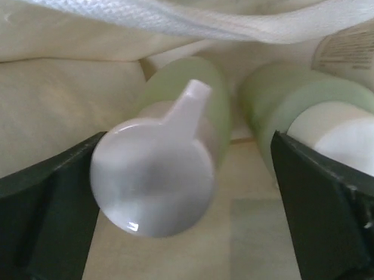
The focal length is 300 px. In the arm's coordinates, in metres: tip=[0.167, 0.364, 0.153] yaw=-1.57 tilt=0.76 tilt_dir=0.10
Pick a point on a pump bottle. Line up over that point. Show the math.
Pump bottle: at (156, 183)
Going straight down, the gripper lands at: (190, 139)
Offset right in the picture ≈ -0.006 m
Offset up in the picture ≈ -0.003 m
Picture right, in the arm's axes = (cos(yaw), sin(yaw)) = (cos(-1.57), sin(-1.57)) = (0.001, -1.000)
Picture up, in the arm's axes = (-sin(yaw), cos(yaw)) = (1.000, 0.001)
Move = offset right · picture right + offset up · picture up = -0.006 · (0.001, -1.000) + (-0.003) · (1.000, 0.001) = (-0.003, 0.006) m
New position = tip + move = (0.167, 0.364) + (-0.003, 0.006) = (0.164, 0.370) m
Distance to move = √((-0.003)² + 0.006²) = 0.007 m
Lined up before moving (within 0.02 m)? 0.007 < 0.02, so yes
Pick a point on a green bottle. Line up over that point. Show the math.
Green bottle: at (351, 146)
Going straight down, the gripper lands at: (190, 139)
Offset right in the picture ≈ 0.064 m
Offset up in the picture ≈ 0.007 m, after correcting for the viewing angle (in raw pixels, the point is below the landing spot)
Picture right, in the arm's axes = (cos(yaw), sin(yaw)) = (cos(-1.57), sin(-1.57)) = (0.001, -1.000)
Picture up, in the arm's axes = (-sin(yaw), cos(yaw)) = (1.000, 0.001)
Move = offset right · picture right + offset up · picture up = 0.064 · (0.001, -1.000) + 0.007 · (1.000, 0.001) = (0.007, -0.064) m
New position = tip + move = (0.167, 0.364) + (0.007, -0.064) = (0.174, 0.300) m
Distance to move = √(0.007² + (-0.064)²) = 0.064 m
Lined up before moving (within 0.02 m)? 0.064 ≥ 0.02, so no
